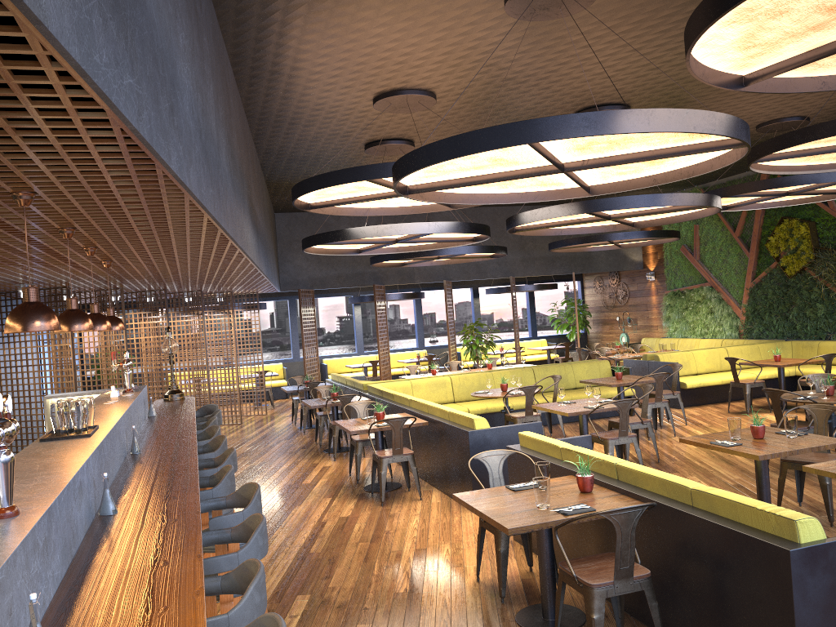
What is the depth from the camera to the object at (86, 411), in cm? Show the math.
Edge pixels: (85, 395), (85, 430)
Actual size across the view ≈ 21.6 cm
Apparent size = 430 - 395 = 35 px
Focal length ≈ 720 px
Distance from the camera = focal length * actual size / apparent size = 720 * 21.6 / 35 = 444.3 cm
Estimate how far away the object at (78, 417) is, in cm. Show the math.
Edge pixels: (78, 398), (80, 433)
Actual size across the view ≈ 20.7 cm
Apparent size = sqrt((80 - 78)^2 + (433 - 398)^2) = 35 px
Distance from the camera = focal length * actual size / apparent size = 720 * 20.7 / 35 = 425.8 cm
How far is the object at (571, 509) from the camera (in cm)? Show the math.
Edge pixels: (551, 510), (595, 510)
Actual size across the view ≈ 25.9 cm
Apparent size = 595 - 551 = 44 px
Distance from the camera = focal length * actual size / apparent size = 720 * 25.9 / 44 = 423.8 cm
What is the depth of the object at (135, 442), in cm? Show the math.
Edge pixels: (132, 425), (138, 454)
Actual size across the view ≈ 22.2 cm
Apparent size = sqrt((138 - 132)^2 + (454 - 425)^2) = 30 px
Distance from the camera = focal length * actual size / apparent size = 720 * 22.2 / 30 = 532.8 cm
